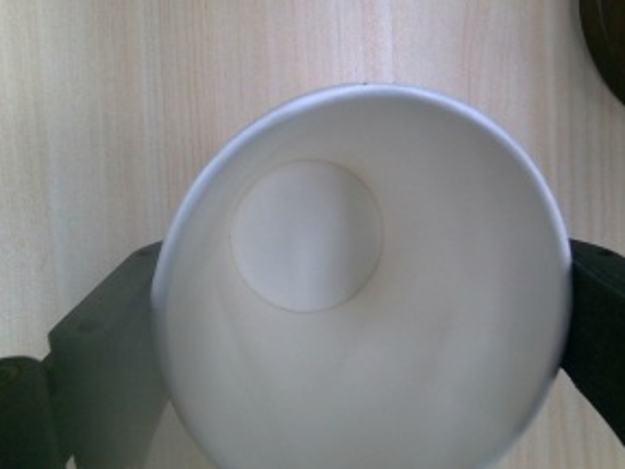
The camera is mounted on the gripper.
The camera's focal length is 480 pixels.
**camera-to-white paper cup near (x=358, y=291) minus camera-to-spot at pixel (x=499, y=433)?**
Approx. 0.08 m

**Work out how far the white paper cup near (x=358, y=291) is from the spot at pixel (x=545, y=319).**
Approx. 0.08 m

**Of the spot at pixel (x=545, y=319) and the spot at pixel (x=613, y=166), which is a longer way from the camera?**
The spot at pixel (x=613, y=166)

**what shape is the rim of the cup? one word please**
round

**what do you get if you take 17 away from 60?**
taking 17 away from 60 gives 43.

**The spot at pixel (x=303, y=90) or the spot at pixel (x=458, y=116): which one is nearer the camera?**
The spot at pixel (x=458, y=116)

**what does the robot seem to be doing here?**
gripping a cup

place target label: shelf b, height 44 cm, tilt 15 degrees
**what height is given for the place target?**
the height given is 44 cm.

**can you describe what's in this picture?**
a white cup is seen from above, with its empty inside facing the camera. dark gripper fingers are on either side of it, and there's a light wood-grain surface below. part of a dark rounded object shows in the top right corner.

